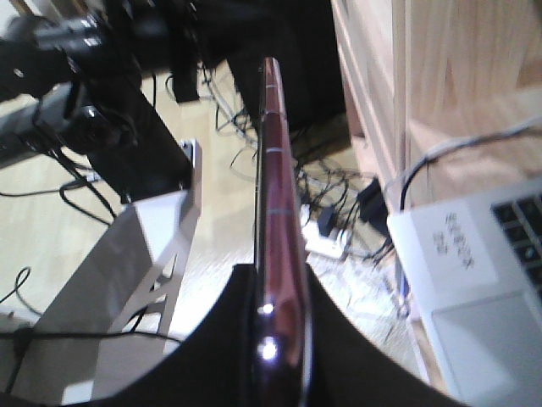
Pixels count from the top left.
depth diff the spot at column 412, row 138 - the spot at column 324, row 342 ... 15.8 in
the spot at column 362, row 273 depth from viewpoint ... 47.4 in
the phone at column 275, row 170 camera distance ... 4.7 in
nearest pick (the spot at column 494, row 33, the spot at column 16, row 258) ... The spot at column 494, row 33
